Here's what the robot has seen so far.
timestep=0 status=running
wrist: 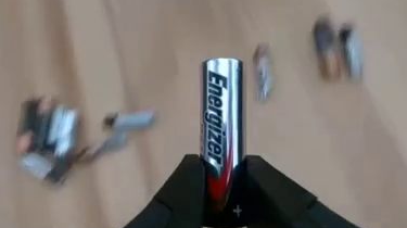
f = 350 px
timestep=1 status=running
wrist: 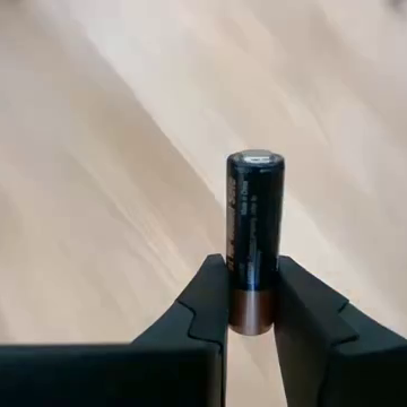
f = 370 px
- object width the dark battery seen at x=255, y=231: 12 millimetres
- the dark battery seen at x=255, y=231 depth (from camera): 86 millimetres
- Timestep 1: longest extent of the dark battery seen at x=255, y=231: 46 millimetres
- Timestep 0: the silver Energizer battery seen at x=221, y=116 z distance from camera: 100 millimetres
